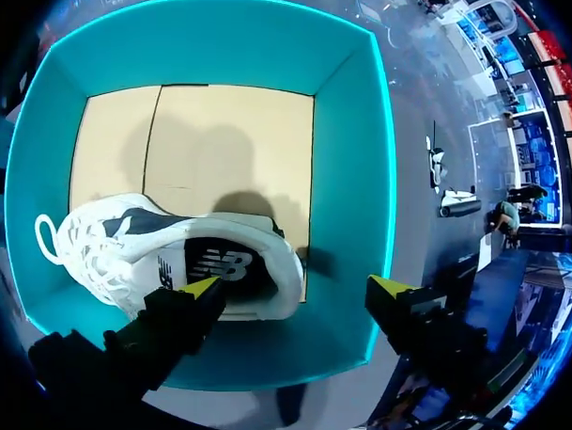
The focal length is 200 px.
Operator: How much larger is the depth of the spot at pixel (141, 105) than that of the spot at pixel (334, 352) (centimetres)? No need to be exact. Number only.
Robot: 3
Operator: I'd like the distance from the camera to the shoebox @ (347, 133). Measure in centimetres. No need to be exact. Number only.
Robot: 17
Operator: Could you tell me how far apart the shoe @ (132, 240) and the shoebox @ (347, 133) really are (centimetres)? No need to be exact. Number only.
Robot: 20
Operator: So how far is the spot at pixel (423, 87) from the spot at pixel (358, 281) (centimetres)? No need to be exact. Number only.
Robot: 230
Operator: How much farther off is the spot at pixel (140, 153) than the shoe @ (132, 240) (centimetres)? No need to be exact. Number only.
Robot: 8
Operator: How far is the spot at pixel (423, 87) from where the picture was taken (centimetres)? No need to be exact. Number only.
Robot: 139
